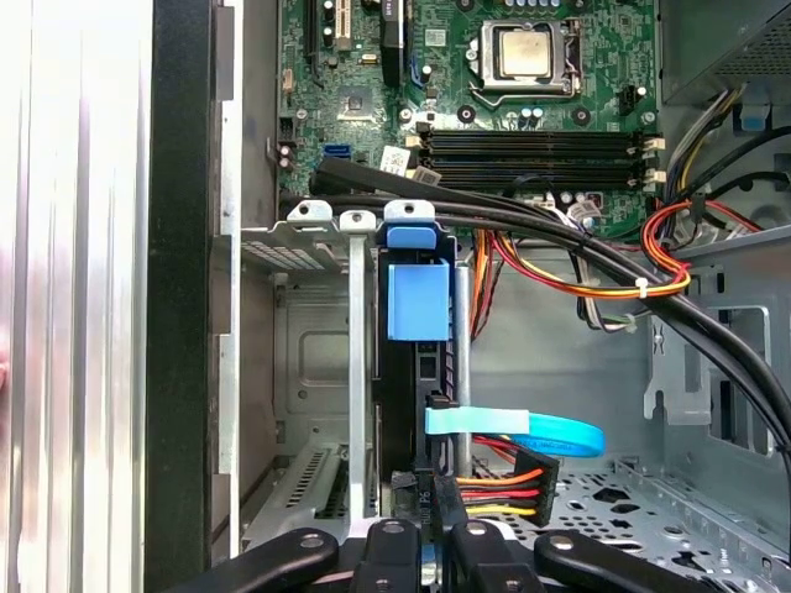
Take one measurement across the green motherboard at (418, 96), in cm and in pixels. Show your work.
Real size ≈ 24.3 cm
Edge pixels: (279, 96), (655, 96)
Apparent size = 655 - 279 = 376 px
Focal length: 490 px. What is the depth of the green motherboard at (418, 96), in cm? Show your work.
Distance = focal length × real size / apparent size = 490 × 24.3 / 376 = 31.7 cm
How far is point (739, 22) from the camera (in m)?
0.255
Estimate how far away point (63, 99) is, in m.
0.325
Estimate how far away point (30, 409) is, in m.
0.315
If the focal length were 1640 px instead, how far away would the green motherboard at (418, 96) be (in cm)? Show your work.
Distance = focal length × real size / apparent size = 1640 × 24.3 / 376 = 106.0 cm
